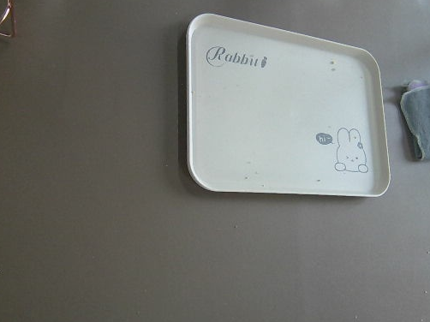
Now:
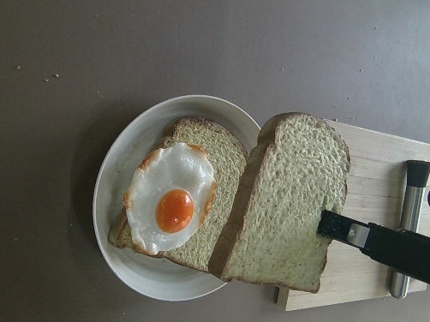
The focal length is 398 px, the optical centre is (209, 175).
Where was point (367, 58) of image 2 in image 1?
[427, 280]
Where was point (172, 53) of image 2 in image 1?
out of view
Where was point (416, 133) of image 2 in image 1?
out of view
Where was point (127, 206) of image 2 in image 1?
out of view
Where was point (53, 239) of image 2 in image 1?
out of view
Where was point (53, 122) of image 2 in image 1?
out of view
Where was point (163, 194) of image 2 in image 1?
out of view
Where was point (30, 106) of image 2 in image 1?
out of view
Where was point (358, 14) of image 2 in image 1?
[408, 247]
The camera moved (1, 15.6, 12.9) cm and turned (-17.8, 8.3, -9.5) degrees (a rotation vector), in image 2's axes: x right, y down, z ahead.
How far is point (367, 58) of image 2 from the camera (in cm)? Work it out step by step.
In image 1: (427, 280)
Lens distortion: small
With the camera's turn undone = (427, 280) rotated by (17.8, -8.3, 9.5) degrees = (342, 178)
Shift in y = 178 − 58 = 120 px
Pixels from centre = 178 − 175 = 3 px
Depth = (focal length × move down − pixels from centre × move ahead) / shift = (398 × 15.6 − 3 × 12.9) / 120 = (6208.8 − 38.7) / 120 = 6170.1 / 120 = 51.4 cm
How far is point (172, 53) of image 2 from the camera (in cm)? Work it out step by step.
In image 1: out of view, so can't triangulate
Depth ≈ 36.9 cm
